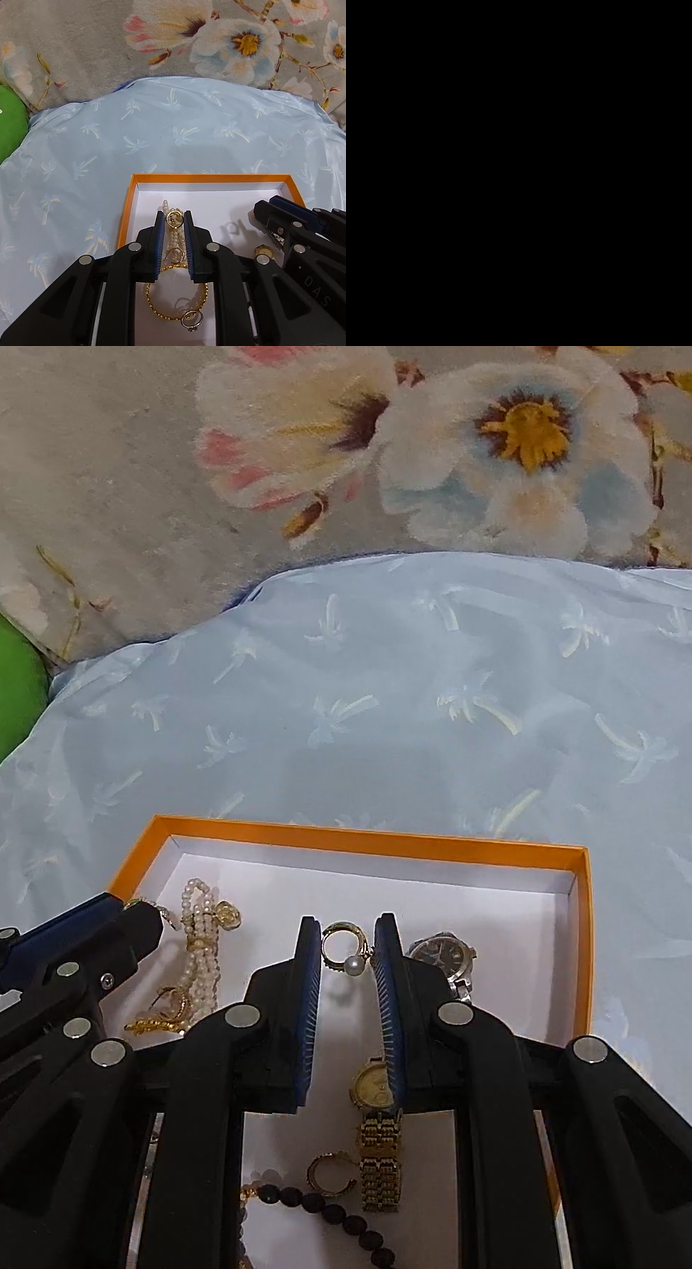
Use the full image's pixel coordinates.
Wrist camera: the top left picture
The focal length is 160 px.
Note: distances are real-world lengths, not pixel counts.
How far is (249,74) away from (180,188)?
338 millimetres

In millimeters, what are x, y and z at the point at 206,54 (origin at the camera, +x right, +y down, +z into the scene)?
(74, -261, 287)

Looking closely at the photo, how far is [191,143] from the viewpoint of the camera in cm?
26.1

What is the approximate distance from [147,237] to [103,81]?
0.39 meters

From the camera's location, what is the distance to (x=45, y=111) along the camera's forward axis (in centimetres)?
33.4

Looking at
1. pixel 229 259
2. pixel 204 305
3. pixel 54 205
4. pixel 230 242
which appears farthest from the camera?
pixel 54 205

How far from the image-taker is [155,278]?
66 mm

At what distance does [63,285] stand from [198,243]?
7.2 cm

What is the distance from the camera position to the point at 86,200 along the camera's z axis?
19.2 cm

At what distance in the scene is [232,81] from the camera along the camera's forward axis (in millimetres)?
340

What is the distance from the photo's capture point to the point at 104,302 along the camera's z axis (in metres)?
0.04

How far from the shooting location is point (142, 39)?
252 millimetres

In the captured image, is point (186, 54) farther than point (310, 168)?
Yes

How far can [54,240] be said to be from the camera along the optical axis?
151 mm

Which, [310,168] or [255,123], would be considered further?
[255,123]

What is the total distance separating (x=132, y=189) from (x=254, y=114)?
273 millimetres

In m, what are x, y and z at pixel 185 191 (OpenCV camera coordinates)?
(0.016, 0.023, 0.200)
